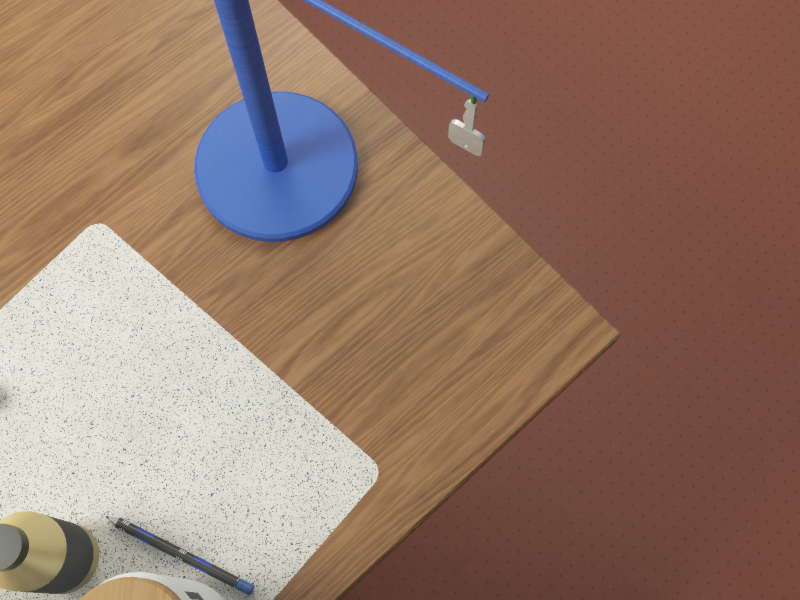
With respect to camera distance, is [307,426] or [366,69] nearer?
[307,426]

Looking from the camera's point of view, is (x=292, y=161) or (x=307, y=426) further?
(x=292, y=161)

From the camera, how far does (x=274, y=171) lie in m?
0.822

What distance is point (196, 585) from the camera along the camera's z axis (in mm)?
669

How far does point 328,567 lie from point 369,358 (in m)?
0.171

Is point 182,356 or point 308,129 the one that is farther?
point 308,129

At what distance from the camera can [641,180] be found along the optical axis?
5.274ft

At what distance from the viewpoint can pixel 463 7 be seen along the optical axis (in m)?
1.719

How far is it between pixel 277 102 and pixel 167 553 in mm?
399

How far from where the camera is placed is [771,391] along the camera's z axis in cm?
149.0

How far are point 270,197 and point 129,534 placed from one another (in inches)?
11.86

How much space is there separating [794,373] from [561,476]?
414mm

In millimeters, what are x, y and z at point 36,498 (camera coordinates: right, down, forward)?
(-289, 158, 748)

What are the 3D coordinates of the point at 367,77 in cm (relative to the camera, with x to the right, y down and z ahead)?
(-5.8, -39.6, 167.2)

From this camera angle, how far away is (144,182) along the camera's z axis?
83.7 cm

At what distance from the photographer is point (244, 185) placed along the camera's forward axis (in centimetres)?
82.0

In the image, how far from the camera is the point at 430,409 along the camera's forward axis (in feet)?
2.530
